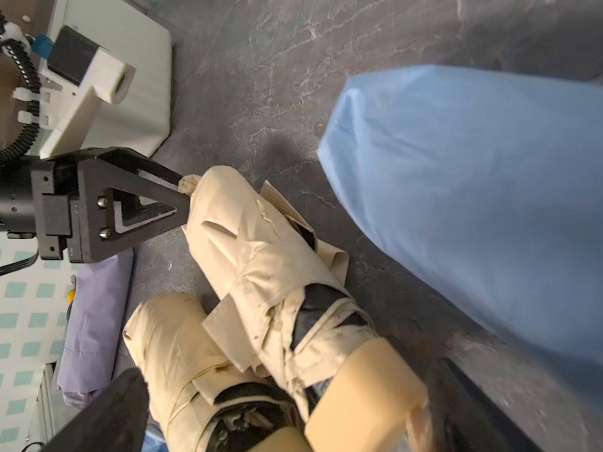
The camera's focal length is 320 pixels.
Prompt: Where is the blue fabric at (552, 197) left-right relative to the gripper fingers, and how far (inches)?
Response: right by 2.7 in

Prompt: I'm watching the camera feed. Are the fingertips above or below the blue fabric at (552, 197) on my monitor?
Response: below

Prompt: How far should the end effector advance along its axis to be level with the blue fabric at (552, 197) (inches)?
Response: 0.5 in

